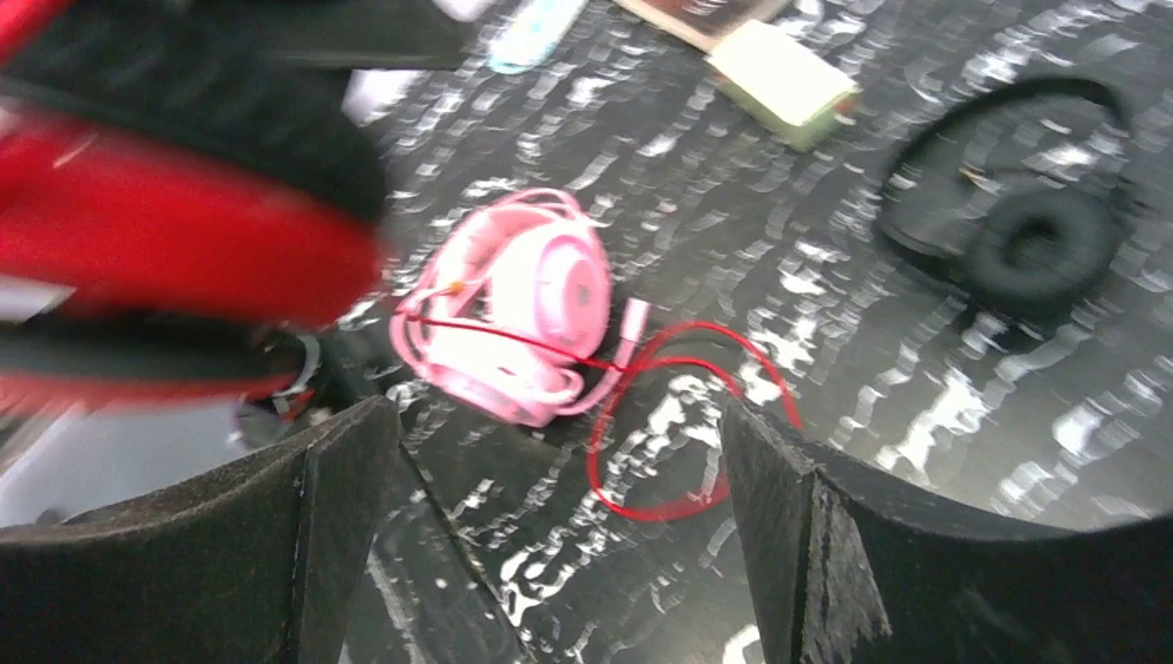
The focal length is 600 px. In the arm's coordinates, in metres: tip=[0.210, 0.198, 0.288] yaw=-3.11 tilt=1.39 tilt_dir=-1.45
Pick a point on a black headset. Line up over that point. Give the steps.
Black headset: pixel (1025, 235)
Going straight down, the gripper lands at: (555, 409)
Error right in the image ≈ 0.172 m
Error up in the image ≈ 0.144 m
Image right, in the arm's axes = (cos(yaw), sin(yaw)) = (cos(-3.11), sin(-3.11)) = (-1.000, -0.032)
Image up, in the arm's axes = (-sin(yaw), cos(yaw)) = (0.032, -1.000)
Move = error right × image right + error up × image up = 0.172 × (-1.000, -0.032) + 0.144 × (0.032, -1.000) = (-0.167, -0.150) m
Goal = tip + move = (0.210, 0.198) + (-0.167, -0.150) = (0.043, 0.048) m
Length of the move = √((-0.167)² + (-0.150)²) = 0.224 m
Lined up before the move (within 0.02 m)? 0.224 ≥ 0.02, so no
